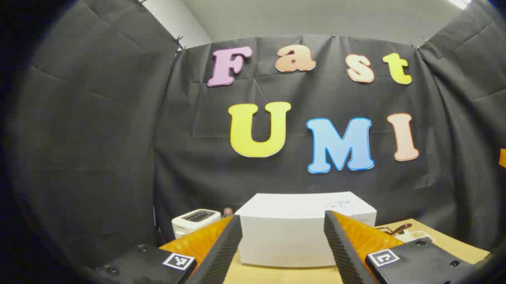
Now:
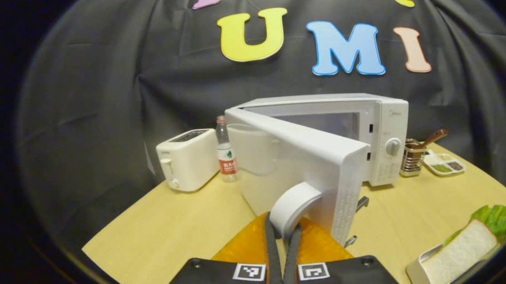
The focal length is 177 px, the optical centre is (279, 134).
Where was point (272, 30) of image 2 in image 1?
[276, 128]
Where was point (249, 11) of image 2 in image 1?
[258, 101]
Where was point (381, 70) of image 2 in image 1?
[370, 165]
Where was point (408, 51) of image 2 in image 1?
[398, 140]
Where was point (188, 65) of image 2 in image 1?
[200, 149]
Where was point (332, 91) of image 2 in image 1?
[322, 189]
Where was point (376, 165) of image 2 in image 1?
hidden
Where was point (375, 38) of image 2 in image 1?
[368, 132]
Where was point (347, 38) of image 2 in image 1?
[342, 136]
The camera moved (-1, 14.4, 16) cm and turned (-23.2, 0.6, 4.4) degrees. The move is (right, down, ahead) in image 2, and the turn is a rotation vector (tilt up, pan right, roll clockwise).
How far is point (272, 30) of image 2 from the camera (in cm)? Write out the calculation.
In image 1: (276, 128)
Lens distortion: too large to triangulate
Depth by eye ≈ 69.9 cm
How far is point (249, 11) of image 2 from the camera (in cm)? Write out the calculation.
In image 1: (258, 101)
Lens distortion: too large to triangulate
Depth by eye ≈ 68.1 cm
